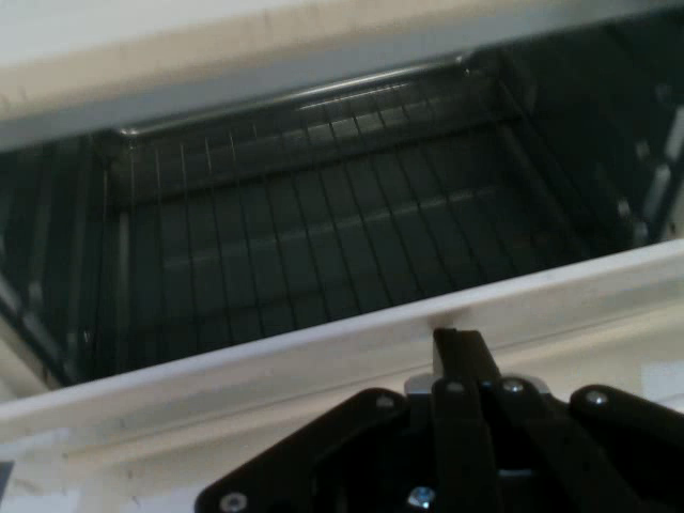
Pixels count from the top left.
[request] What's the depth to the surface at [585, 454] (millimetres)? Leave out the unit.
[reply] 106
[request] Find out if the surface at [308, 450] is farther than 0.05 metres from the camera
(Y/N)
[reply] Y
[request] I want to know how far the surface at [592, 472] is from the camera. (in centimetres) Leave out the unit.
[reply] 10.1
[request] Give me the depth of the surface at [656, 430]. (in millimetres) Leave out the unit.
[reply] 122
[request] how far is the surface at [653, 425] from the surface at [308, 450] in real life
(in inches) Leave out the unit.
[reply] 2.6
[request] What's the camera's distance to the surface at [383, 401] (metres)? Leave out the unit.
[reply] 0.133
